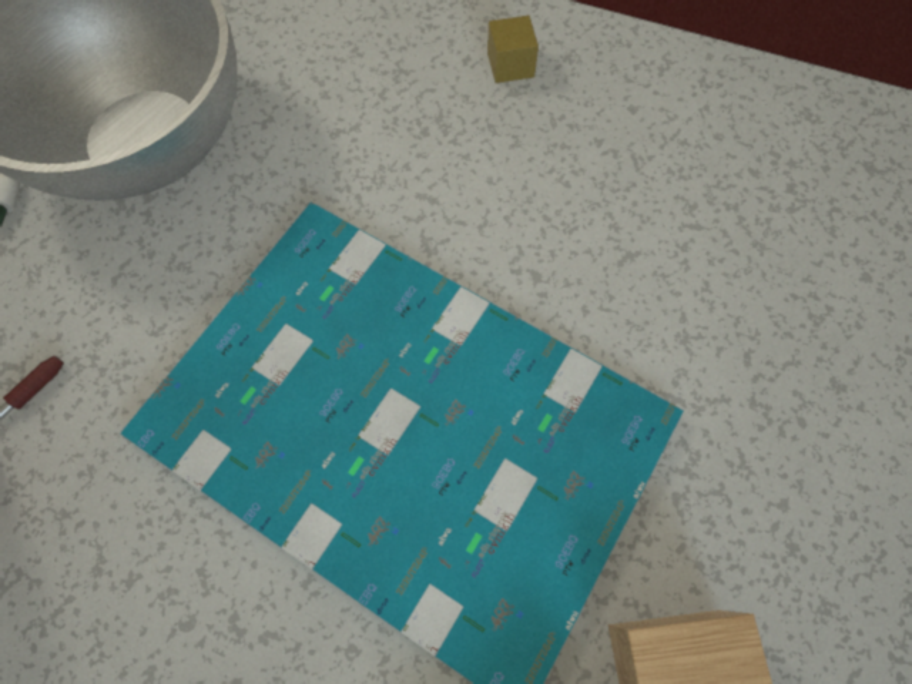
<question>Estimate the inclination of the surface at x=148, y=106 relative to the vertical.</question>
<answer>Roughly 90 deg.</answer>
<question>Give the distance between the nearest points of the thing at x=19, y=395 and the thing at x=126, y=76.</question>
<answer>Roughly 88 mm.</answer>
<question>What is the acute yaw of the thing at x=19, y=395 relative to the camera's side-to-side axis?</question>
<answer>Roughly 51 deg.</answer>
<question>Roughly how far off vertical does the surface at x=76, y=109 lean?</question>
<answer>Roughly 50 deg.</answer>
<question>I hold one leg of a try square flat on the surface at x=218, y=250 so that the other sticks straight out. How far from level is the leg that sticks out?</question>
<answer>Roughly 90 deg.</answer>
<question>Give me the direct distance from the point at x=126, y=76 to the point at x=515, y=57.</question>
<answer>Roughly 259 mm.</answer>
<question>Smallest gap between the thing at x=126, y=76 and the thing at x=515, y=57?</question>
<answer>Roughly 160 mm.</answer>
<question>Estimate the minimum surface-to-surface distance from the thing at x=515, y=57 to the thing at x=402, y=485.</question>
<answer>Roughly 145 mm.</answer>
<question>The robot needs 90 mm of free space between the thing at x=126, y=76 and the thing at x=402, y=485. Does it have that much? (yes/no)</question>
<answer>No.</answer>
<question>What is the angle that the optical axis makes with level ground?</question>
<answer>Roughly 69 deg.</answer>
